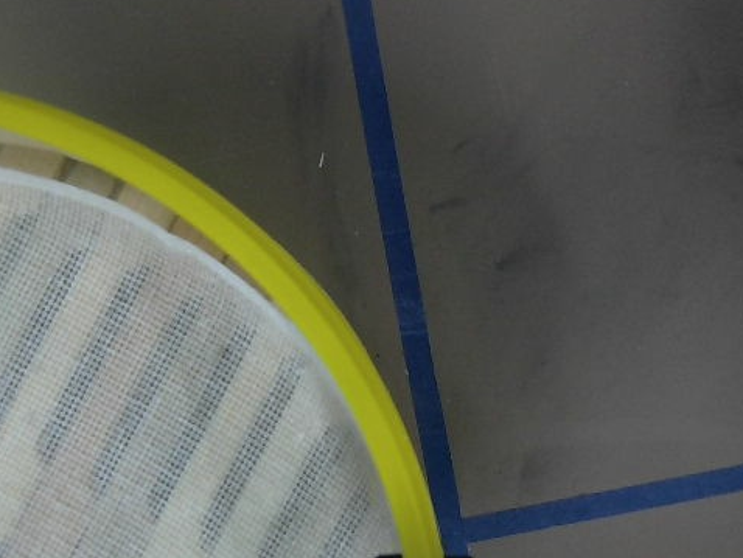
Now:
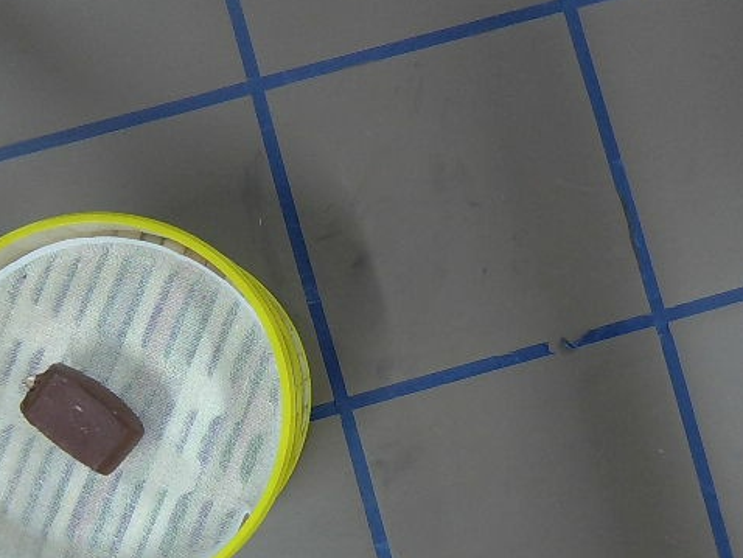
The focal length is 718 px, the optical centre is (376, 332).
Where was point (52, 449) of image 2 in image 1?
out of view
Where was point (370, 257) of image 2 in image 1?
[534, 252]
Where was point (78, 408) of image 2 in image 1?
out of view
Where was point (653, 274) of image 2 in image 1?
out of view
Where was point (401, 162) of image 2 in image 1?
[618, 64]
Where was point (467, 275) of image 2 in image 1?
[716, 306]
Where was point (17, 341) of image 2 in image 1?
out of view
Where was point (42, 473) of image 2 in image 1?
out of view
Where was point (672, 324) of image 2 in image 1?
out of view
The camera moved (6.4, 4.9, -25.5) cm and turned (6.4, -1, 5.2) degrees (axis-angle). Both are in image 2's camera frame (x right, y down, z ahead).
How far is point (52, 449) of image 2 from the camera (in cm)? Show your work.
Same point in image 1: out of view, so can't triangulate
Estimated depth ≈ 42.1 cm
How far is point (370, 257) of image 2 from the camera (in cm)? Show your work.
Same point in image 1: (534, 252)
Lens distortion: small
Corrected for the turn = (534, 252) rotated by (-6.4, 1, -5.2) degrees = (542, 318)
Shift in x = 542 - 370 = 172 px
Pixels from centre = 542 - 376 = 166 px
Depth = (focal length · move right - pixels from centre · move ahead) / shift = (718 · 6.4 - 166 · (-25.5)) / 172 = (4595.2 - (-4233)) / 172 = 8828.2 / 172 = 51.3 cm
